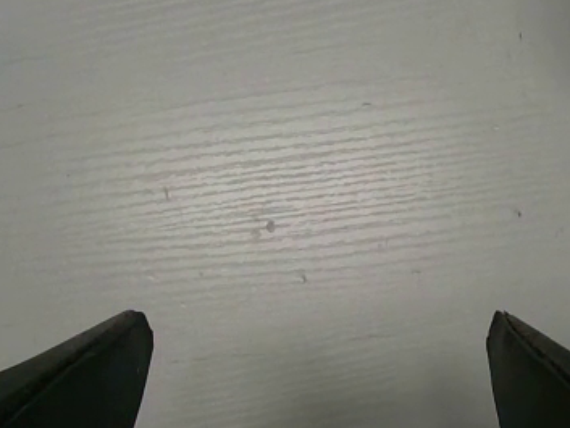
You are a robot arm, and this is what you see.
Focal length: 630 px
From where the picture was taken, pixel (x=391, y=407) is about 22.2 cm away.
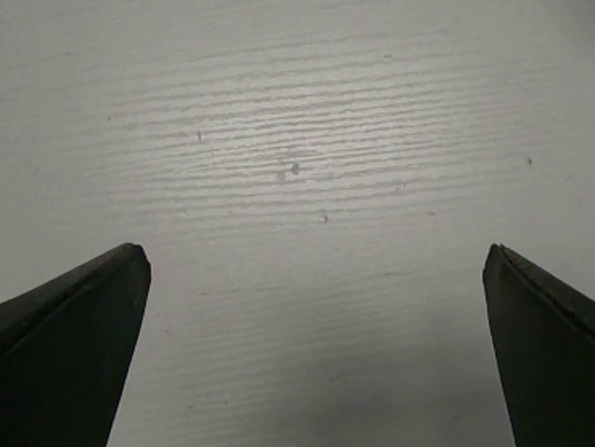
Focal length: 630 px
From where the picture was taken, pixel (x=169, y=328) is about 25.4 cm away.
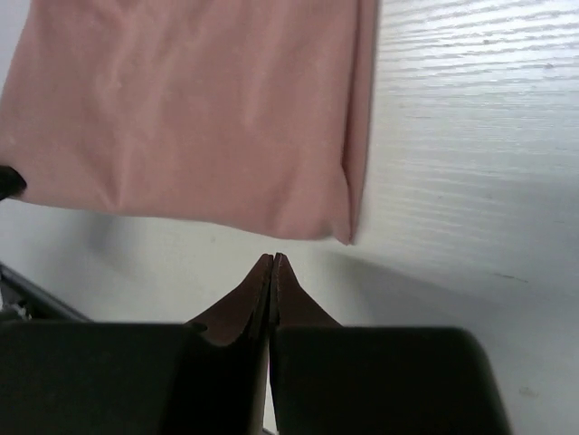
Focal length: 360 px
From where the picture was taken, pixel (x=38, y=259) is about 43.8 cm away.
